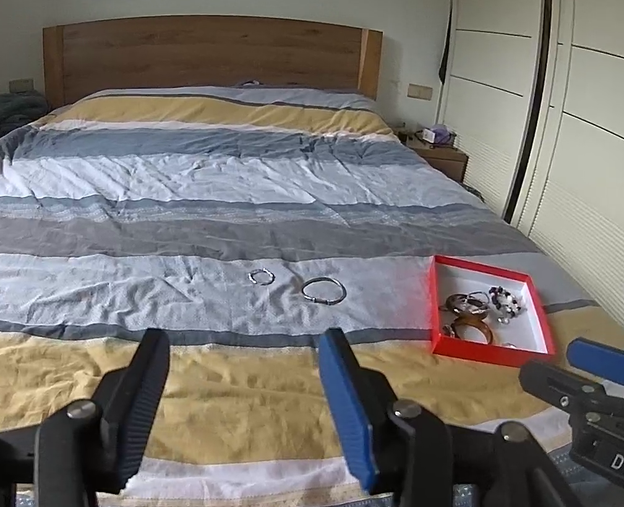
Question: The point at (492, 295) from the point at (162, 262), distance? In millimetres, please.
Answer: approx 583 mm

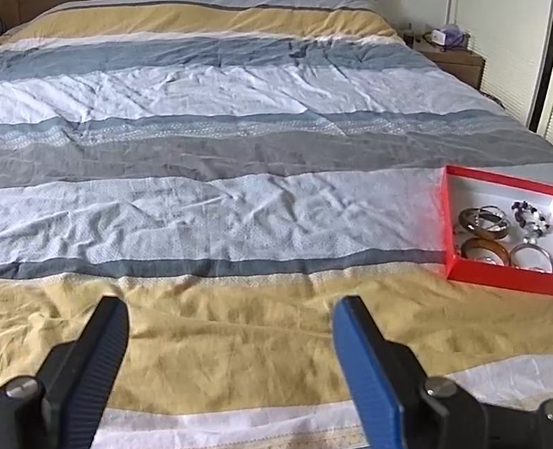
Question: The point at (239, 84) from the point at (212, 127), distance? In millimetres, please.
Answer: approx 256 mm

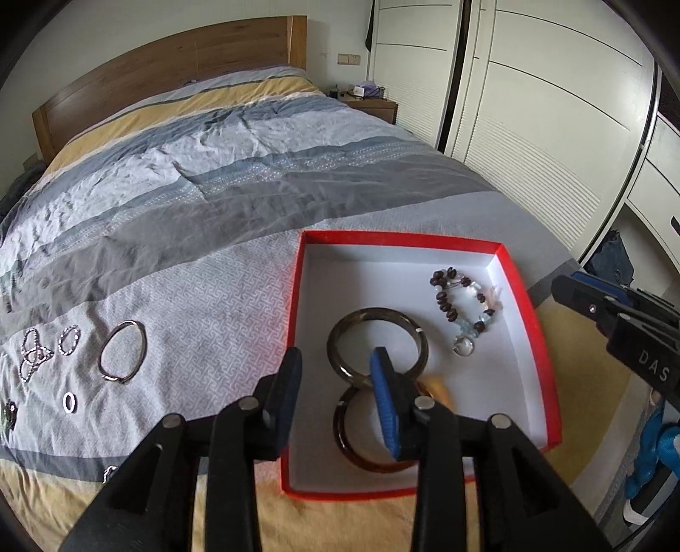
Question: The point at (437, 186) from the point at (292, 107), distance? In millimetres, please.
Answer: approx 684 mm

